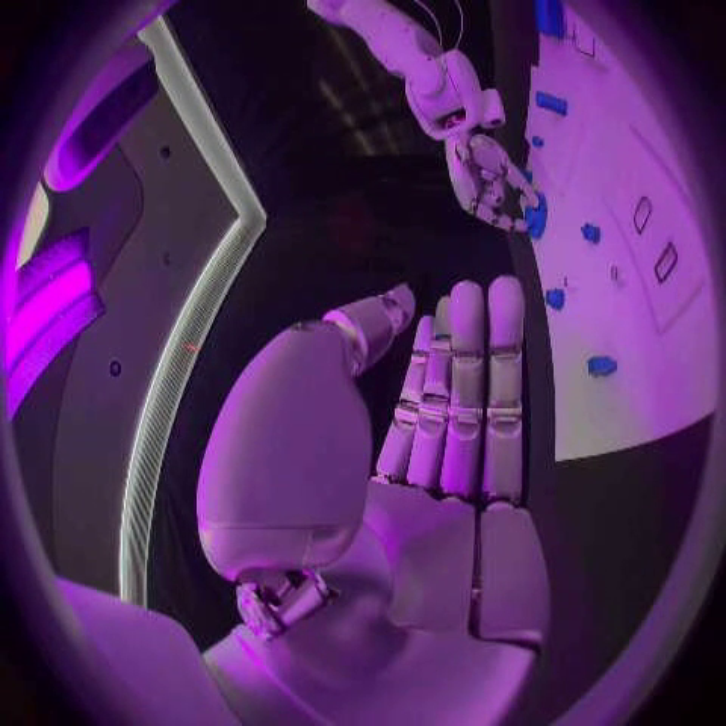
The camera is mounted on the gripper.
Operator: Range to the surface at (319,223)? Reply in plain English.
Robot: Close to 1079 millimetres.
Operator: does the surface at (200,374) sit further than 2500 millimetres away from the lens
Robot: no
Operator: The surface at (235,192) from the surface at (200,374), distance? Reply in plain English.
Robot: That's roughly 1145 millimetres.
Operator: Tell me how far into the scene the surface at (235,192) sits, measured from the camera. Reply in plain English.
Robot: About 1214 millimetres from the camera.
